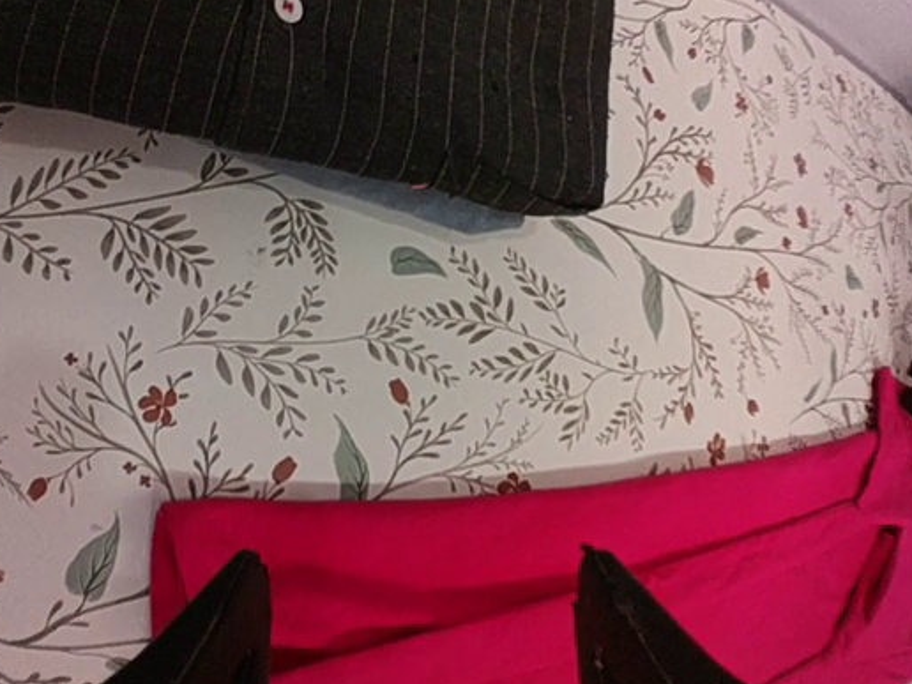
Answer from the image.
**Would moving the gripper 30 cm in its pointing direction leave it still before the dark charcoal polo? Return a boolean.**
False

**displacement to the pink fabric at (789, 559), fingertip origin, gripper axes
Report lengths in cm.**
right by 22.1, down by 19.2, forward by 12.5

**what move, relative to the hand itself, reaches the white button at (287, 2)
Report lengths in cm.**
left by 4.2, up by 8.9, forward by 12.5

**What vertical jog, in the gripper's frame, puts the fingertips in line with the dark charcoal polo? Report lengths in cm.**
up by 8.3

